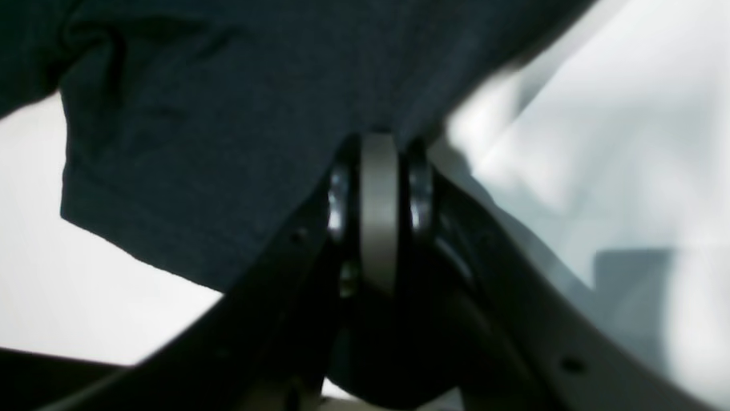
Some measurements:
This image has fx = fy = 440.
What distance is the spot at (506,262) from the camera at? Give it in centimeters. 7.6 centimeters from the camera.
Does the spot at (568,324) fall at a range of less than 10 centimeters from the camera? yes
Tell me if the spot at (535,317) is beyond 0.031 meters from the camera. yes
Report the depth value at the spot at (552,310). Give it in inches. I'd say 2.6 inches.
